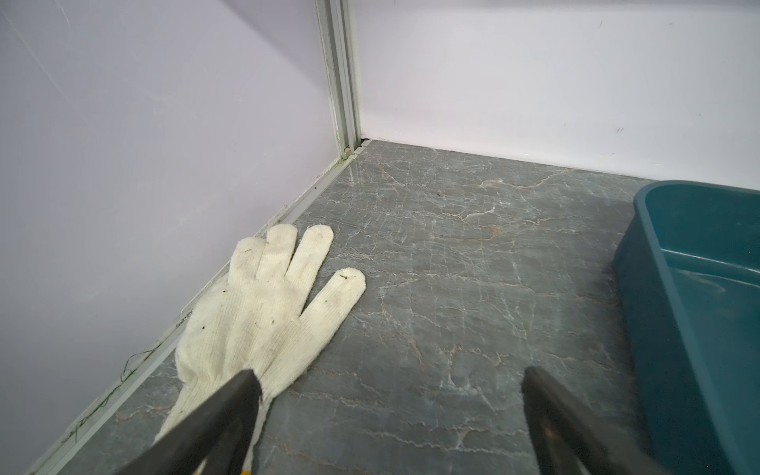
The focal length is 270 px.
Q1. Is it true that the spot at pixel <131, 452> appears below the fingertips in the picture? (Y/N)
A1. Y.

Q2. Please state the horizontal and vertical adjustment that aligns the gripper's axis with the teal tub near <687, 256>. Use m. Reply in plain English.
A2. In the gripper frame, pointing the fingers straight at the teal tub near <687, 256> calls for a shift of 0.268 meters right and 0.034 meters down.

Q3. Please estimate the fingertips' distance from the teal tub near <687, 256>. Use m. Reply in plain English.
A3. The gap from the gripper tips to the teal tub near <687, 256> is around 0.303 meters.

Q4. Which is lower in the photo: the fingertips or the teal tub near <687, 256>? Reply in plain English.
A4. The fingertips are lower in the photo.

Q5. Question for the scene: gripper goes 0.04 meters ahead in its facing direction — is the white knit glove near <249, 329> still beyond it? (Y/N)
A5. Y

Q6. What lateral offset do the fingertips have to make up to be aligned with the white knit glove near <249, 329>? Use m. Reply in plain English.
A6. Compared with the fingertips, the white knit glove near <249, 329> sits off to the side by 0.105 meters left.

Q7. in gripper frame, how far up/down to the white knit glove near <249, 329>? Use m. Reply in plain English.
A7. The up/down offset of the white knit glove near <249, 329> from the tool axis, in the gripper frame, is 0.070 meters down.

